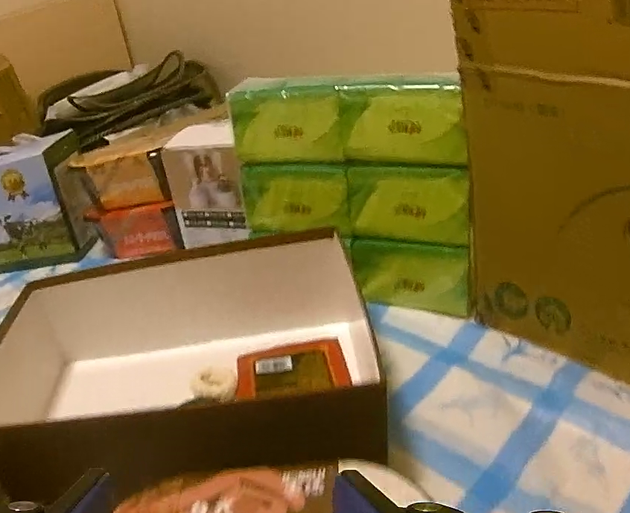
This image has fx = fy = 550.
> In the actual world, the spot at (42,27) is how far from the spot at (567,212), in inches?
Roughly 68.5in.
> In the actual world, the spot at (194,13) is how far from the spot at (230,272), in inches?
Roughly 48.5in.
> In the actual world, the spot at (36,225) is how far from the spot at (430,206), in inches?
Roughly 25.4in.
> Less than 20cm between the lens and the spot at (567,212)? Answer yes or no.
No
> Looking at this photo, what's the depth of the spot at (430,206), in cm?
The camera is 57.2cm from the spot at (430,206).
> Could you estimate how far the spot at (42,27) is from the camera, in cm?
Looks like 159.1cm.
